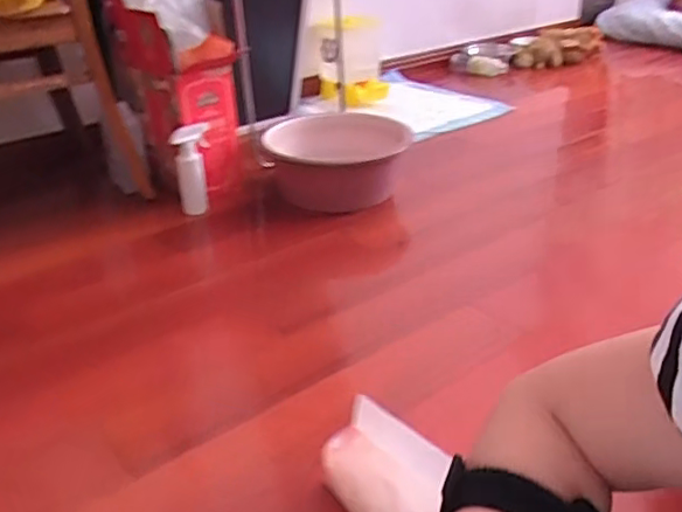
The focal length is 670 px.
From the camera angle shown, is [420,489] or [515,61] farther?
[515,61]

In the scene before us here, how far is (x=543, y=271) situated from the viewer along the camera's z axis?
122.7 cm

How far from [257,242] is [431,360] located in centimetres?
66.2

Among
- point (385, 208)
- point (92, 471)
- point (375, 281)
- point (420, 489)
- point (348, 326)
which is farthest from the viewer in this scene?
point (385, 208)

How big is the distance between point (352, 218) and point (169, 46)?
53.5cm

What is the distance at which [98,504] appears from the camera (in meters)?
0.78

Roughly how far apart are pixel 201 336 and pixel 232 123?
718mm

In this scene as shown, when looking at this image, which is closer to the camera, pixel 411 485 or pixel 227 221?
pixel 411 485

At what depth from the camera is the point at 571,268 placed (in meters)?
1.24

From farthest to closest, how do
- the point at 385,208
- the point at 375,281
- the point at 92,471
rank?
the point at 385,208
the point at 375,281
the point at 92,471

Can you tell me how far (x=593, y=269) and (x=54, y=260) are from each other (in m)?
1.10

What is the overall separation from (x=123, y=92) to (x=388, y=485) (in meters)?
1.25

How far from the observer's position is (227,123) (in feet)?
5.14

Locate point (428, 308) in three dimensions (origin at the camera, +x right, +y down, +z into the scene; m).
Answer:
(0.147, 0.088, 1.137)

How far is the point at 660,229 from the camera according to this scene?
4.267ft

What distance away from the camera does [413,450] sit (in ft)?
2.25

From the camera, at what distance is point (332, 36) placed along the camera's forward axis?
219.0 cm

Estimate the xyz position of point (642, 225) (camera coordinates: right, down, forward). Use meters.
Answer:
(0.583, -0.060, 1.305)

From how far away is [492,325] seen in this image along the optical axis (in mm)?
1051

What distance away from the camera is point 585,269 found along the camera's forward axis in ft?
4.08

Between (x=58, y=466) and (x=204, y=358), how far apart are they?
0.28 metres

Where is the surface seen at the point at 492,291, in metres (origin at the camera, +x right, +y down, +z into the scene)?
(0.269, 0.063, 1.197)

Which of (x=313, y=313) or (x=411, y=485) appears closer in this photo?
(x=411, y=485)
